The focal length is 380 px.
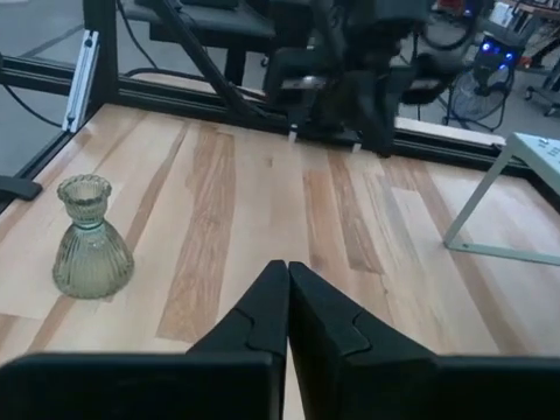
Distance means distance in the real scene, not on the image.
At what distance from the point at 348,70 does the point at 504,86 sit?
3681 mm

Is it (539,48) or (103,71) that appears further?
(539,48)

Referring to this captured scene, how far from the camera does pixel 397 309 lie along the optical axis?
0.370 metres

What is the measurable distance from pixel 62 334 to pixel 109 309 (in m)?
0.038

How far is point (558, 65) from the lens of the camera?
4082mm

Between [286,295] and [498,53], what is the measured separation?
4299 millimetres

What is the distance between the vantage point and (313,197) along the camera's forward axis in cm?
49.0

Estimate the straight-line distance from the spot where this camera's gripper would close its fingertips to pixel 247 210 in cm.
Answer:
33.3

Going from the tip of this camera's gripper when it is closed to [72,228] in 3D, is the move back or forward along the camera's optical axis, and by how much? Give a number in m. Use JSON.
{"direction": "forward", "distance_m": 0.179}

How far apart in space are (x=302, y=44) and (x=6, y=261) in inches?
28.10

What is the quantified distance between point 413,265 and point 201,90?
44.4cm

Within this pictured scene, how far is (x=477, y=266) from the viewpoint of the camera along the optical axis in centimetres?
45.3

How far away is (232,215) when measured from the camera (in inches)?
16.78

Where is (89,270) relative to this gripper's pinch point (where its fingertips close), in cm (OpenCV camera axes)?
(-15.5, 2.9, 18.2)

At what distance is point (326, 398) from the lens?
6.8 cm

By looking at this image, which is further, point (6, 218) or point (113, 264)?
point (6, 218)

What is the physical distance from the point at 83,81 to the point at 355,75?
14.65 inches

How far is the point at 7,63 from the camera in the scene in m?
0.561

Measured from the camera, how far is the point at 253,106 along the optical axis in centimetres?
61.0

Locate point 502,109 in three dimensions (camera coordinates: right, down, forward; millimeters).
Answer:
(1955, -892, 3485)

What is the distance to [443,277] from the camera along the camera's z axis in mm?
424

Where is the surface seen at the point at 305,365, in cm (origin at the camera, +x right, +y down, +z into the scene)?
(0.5, 3.3, 8.1)

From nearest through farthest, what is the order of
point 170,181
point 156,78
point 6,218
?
point 6,218, point 170,181, point 156,78

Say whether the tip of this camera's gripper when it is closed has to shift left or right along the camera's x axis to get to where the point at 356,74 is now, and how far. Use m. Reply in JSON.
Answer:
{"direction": "right", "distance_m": 0.067}

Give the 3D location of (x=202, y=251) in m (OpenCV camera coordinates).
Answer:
(-0.077, 0.041, 0.371)

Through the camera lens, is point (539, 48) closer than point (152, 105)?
No

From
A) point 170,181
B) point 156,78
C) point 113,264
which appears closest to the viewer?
point 113,264
